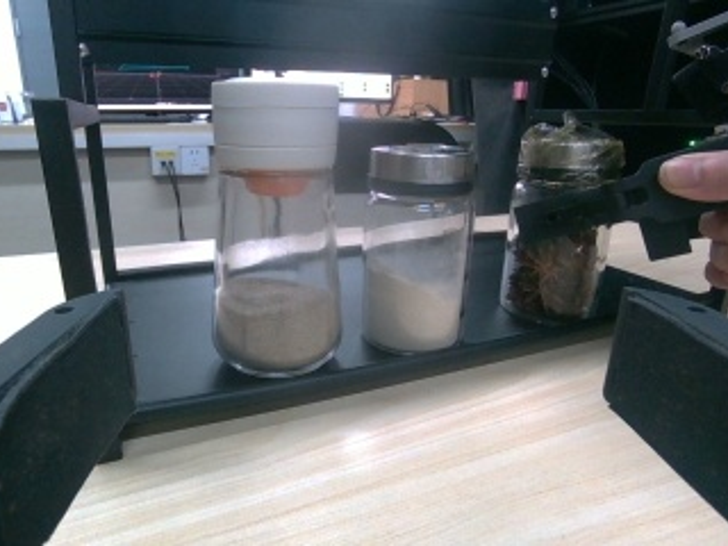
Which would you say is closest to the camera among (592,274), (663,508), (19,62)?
(663,508)

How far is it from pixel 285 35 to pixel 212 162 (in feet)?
4.83

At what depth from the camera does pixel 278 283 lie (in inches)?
10.70

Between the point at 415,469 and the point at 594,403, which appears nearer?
the point at 415,469

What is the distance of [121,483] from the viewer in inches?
8.54

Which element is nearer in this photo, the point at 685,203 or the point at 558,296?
the point at 685,203

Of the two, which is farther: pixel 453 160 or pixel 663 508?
pixel 453 160

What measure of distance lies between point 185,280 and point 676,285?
489 mm

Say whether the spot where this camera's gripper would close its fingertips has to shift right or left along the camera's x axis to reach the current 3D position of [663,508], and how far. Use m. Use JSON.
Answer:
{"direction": "right", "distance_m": 0.129}

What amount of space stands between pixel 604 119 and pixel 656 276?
0.18 meters

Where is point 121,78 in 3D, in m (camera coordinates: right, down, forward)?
(-0.970, -0.780, 1.895)

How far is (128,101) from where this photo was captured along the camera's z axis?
1914 mm

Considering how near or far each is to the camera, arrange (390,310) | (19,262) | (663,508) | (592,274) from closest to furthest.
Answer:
(663,508) < (390,310) < (592,274) < (19,262)

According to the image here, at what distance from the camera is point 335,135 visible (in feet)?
0.85

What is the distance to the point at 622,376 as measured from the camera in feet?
0.31

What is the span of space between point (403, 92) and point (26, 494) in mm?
2432

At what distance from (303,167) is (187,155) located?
1637mm

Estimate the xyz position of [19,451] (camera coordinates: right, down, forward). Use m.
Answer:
(-0.043, 0.022, 0.057)

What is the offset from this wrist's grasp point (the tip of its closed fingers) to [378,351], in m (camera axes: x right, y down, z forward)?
(0.010, 0.045, 0.222)

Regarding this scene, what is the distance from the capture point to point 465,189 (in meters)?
0.30

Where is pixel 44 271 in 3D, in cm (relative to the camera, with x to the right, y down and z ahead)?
(-35.6, -0.1, 52.0)

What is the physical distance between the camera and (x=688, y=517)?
0.22 m

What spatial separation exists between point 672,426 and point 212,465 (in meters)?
0.21

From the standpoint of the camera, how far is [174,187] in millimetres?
1739

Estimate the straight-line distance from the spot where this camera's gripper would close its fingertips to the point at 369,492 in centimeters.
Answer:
14.1

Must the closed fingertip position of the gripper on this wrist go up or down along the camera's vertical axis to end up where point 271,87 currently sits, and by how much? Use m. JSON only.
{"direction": "up", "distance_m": 0.096}

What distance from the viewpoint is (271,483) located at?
225 mm
